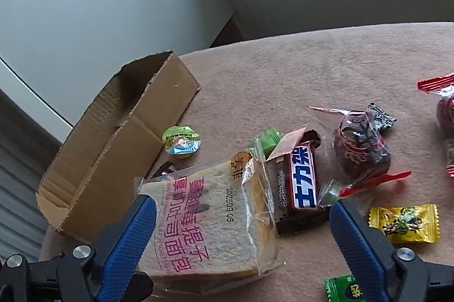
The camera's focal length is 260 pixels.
Q: Using pixel coordinates with the origin at the top-left corner, does the jelly cup have a smaller x value than the yellow candy located at (404, 223)?
A: yes
Q: If you crop this photo a little at a time from the top edge, which of the yellow candy located at (404, 223) or the jelly cup gets cut off first?
A: the jelly cup
Q: If I tell someone standing where the camera is to look left of the jelly cup to find the yellow candy located at (404, 223), is that correct advice?
A: no
Q: Would a camera move just long enough to touch the yellow candy located at (404, 223) be too short to touch the jelly cup?
A: yes
Q: If a scanner read this picture from top to bottom, which of the jelly cup or the yellow candy located at (404, 223) would get scanned first?
A: the jelly cup
Q: With two side-by-side cameras at this spot, which would have the smaller pixel offset between views: the yellow candy located at (404, 223) or the jelly cup?
A: the jelly cup
